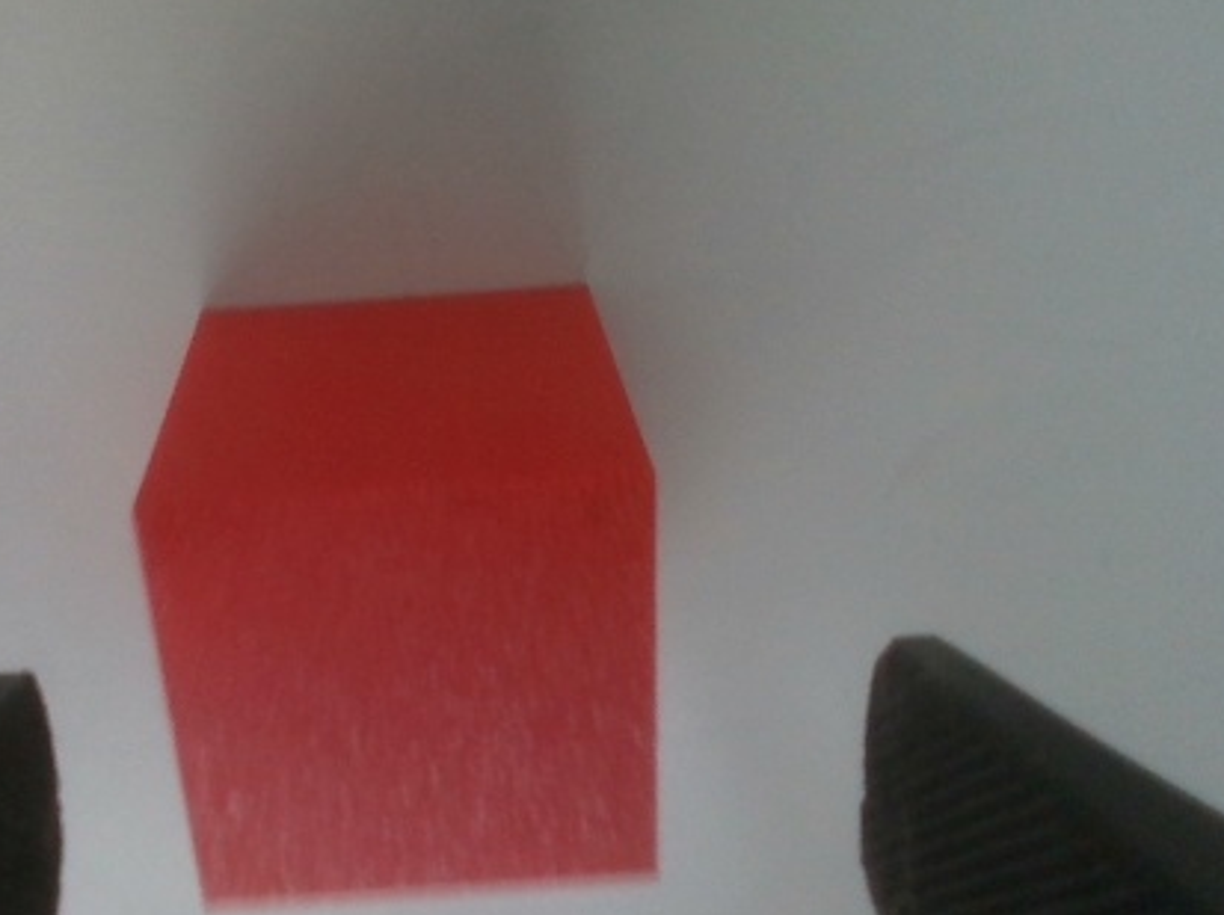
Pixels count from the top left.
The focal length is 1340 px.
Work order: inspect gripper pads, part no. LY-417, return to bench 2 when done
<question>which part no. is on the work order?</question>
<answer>LY-417</answer>
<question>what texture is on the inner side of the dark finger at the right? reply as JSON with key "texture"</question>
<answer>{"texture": "ridged"}</answer>
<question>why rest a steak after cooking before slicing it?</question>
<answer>Resting helps the meat hold on to its juices when it's cut.</answer>
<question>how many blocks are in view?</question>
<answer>just one</answer>
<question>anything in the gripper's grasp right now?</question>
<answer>No, the gripper is open and isn't holding anything.</answer>
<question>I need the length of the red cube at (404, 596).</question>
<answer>3 in</answer>
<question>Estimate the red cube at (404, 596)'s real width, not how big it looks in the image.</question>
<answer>2 in</answer>
